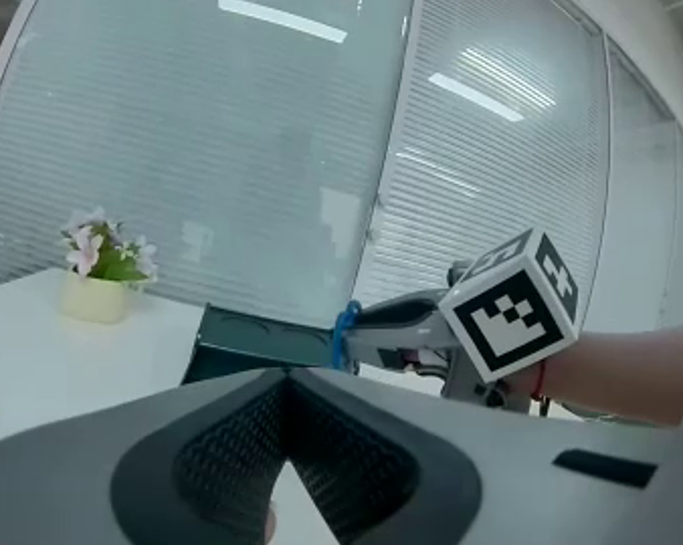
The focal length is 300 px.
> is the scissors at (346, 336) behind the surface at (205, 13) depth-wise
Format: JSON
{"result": false}
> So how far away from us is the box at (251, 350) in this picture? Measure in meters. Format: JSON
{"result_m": 0.434}
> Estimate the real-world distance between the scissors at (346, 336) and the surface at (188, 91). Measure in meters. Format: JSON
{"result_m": 0.704}
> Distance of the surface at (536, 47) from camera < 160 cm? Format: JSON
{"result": true}
